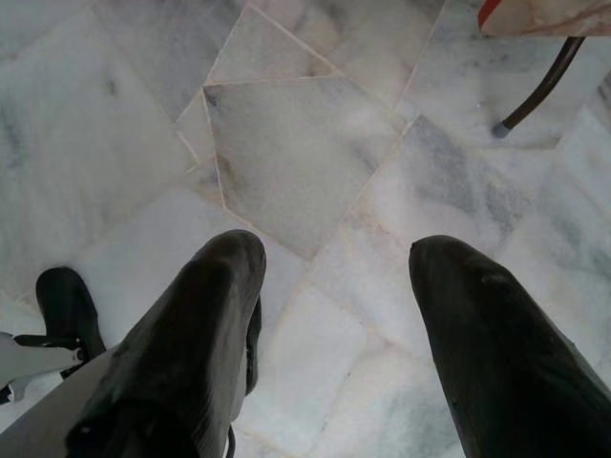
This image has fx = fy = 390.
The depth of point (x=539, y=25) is 16.9in.
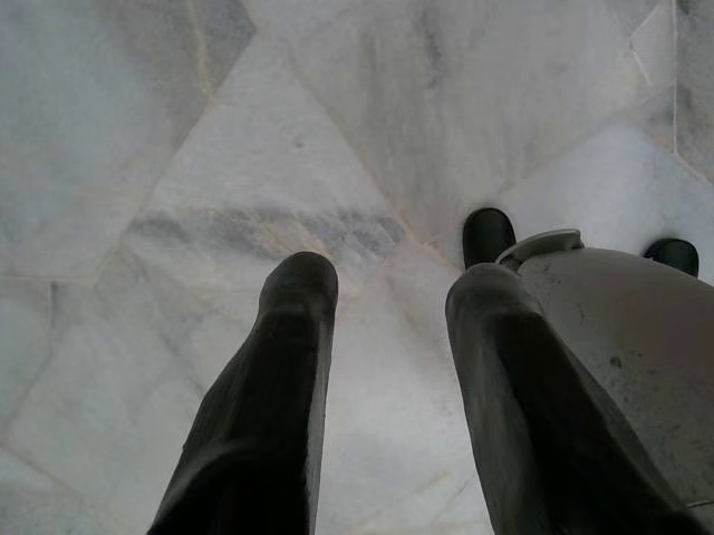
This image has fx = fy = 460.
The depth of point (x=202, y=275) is 26.0in.
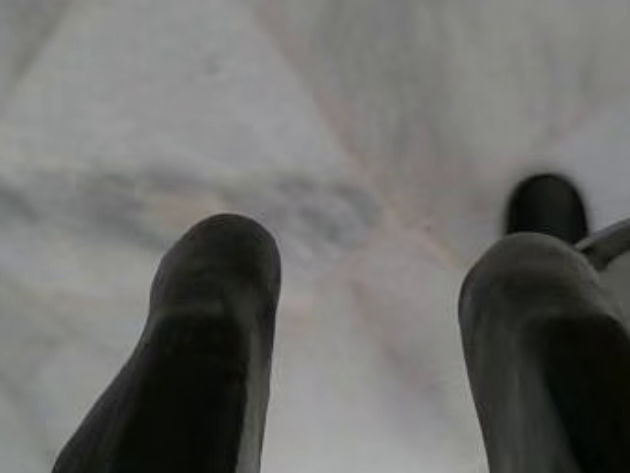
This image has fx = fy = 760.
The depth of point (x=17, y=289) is 26.9in.
